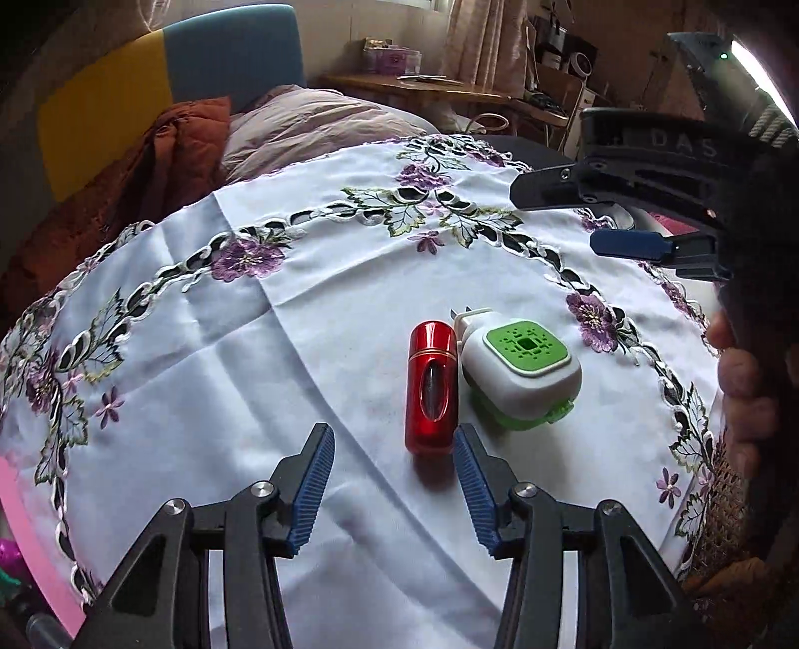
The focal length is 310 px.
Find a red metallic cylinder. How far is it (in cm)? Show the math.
Location: (431, 409)
Edges: (407, 387), (457, 388)
Size in the image = sqrt((457 - 407)^2 + (388 - 387)^2) = 50 px
Actual size ≈ 2.4 cm
Depth = focal length * actual size / size in the image = 310 * 2.4 / 50 = 14.9 cm
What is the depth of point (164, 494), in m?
0.11
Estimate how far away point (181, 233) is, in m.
0.23
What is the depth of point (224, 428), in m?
0.14
